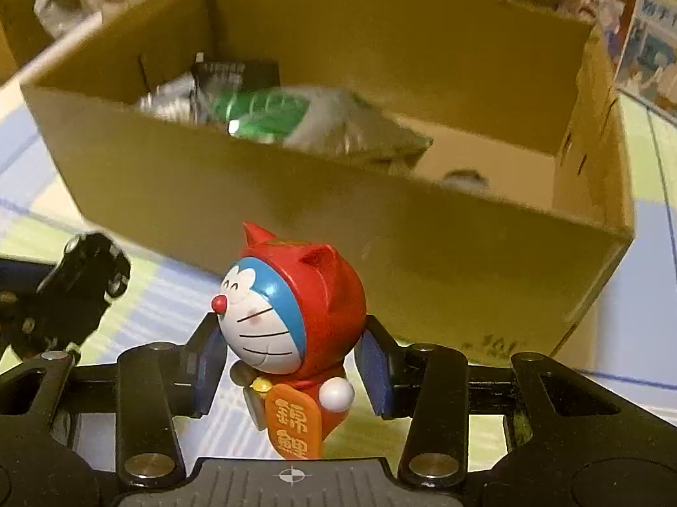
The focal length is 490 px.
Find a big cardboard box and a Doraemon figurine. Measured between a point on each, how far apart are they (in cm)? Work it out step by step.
Big cardboard box: pixel (491, 275), depth ≈ 19.5 cm
Doraemon figurine: pixel (290, 301), depth ≈ 11.6 cm
Gap in the image plane ≈ 8.7 cm
Depth gap = 19.5 − 11.6 = 7.9 cm
Total distance = √(gap in the image plane² + depth gap²) = √(8.7² + 7.9²) = 11.8 cm
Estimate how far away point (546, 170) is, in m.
0.36
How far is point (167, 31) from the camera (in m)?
0.37
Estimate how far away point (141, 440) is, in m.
0.06
